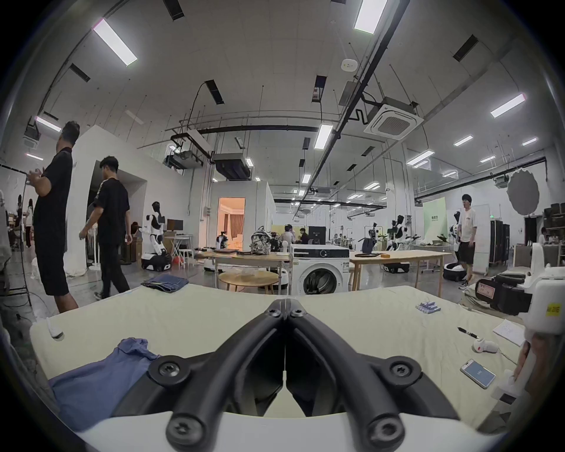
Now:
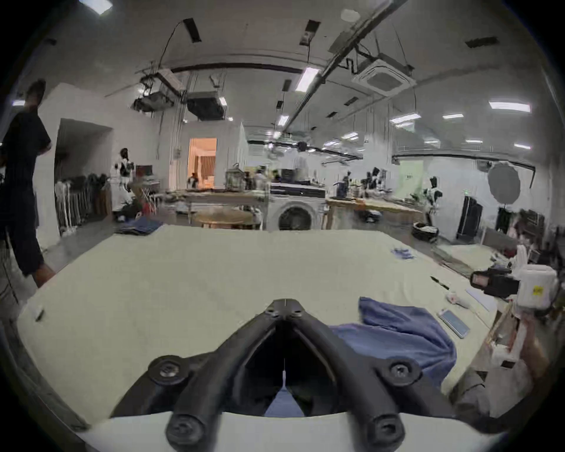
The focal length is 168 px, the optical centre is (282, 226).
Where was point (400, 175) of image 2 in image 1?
[425, 217]
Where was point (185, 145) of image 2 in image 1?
[215, 204]
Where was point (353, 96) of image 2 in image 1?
[369, 145]
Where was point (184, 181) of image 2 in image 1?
[213, 239]
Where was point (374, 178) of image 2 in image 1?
[399, 226]
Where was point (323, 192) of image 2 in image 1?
[347, 251]
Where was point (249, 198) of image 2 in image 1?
[273, 261]
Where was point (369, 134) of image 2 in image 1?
[389, 181]
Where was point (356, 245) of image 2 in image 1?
[380, 305]
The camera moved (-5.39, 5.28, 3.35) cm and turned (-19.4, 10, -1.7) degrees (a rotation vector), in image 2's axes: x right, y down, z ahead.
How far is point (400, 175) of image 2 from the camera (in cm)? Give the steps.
In image 1: (425, 217)
Lens distortion: too large to triangulate
Estimated depth ≈ 458.1 cm
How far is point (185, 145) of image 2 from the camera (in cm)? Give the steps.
In image 1: (215, 204)
Lens distortion: too large to triangulate
Estimated depth ≈ 524.1 cm
